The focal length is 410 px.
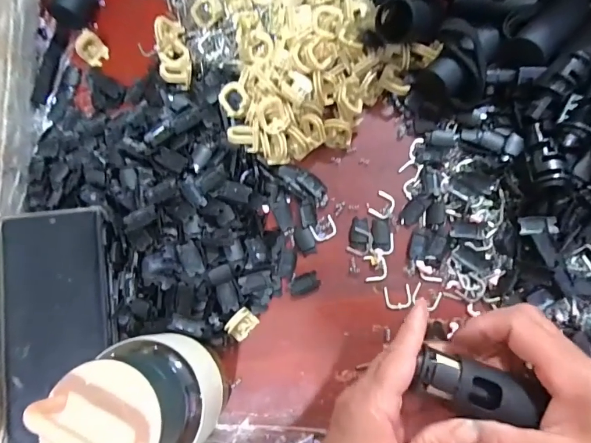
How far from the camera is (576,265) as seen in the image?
28.4 centimetres

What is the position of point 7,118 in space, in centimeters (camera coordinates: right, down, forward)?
(-22.9, -8.2, 32.2)

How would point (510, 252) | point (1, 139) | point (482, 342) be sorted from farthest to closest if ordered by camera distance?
point (1, 139) > point (510, 252) > point (482, 342)

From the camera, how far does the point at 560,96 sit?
0.935 feet

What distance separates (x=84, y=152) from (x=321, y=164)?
7.52 inches

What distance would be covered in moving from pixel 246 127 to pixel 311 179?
0.065 metres

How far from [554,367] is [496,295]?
0.088 metres

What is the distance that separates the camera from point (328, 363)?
11.62 inches

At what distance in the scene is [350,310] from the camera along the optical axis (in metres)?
0.301

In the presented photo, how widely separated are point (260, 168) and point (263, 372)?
6.05 inches

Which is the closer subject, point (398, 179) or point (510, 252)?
point (510, 252)

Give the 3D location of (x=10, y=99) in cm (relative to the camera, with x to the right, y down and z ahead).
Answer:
(-22.9, -9.9, 32.7)

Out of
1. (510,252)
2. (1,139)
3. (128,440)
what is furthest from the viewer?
(1,139)

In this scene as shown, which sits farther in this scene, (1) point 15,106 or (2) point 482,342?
(1) point 15,106

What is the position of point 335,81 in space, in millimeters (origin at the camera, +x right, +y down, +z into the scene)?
(31, -110, 319)

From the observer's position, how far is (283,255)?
0.310 m

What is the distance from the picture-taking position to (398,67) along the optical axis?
324 millimetres

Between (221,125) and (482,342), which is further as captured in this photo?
(221,125)

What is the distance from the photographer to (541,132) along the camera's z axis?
28.9 centimetres

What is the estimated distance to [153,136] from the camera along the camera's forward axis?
30.3 centimetres

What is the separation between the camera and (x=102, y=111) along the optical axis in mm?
347

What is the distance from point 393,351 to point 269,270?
0.112 m

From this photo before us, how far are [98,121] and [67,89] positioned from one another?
0.046 m
